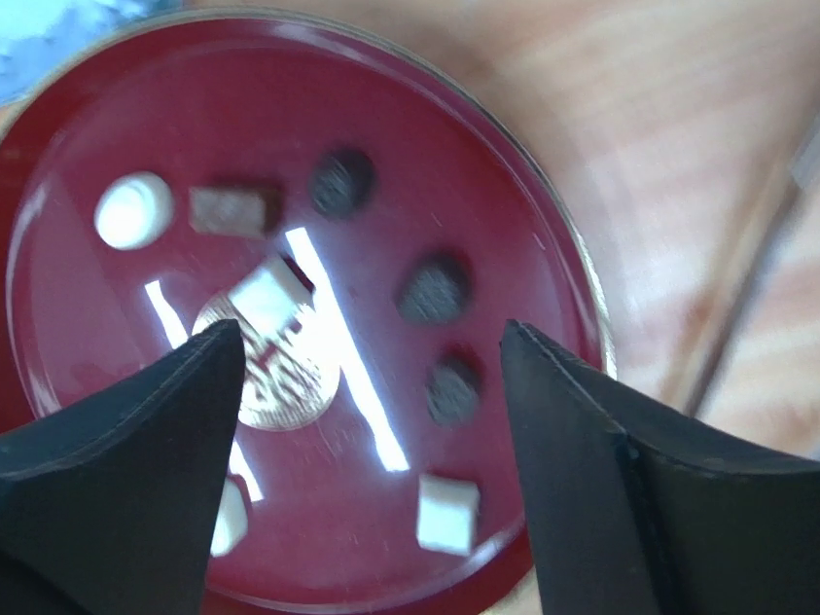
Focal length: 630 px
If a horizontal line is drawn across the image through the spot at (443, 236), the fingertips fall below it.
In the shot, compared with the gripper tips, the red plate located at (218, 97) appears higher.
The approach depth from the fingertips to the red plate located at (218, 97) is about 5.5 inches.
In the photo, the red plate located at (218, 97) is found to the left of the gripper.
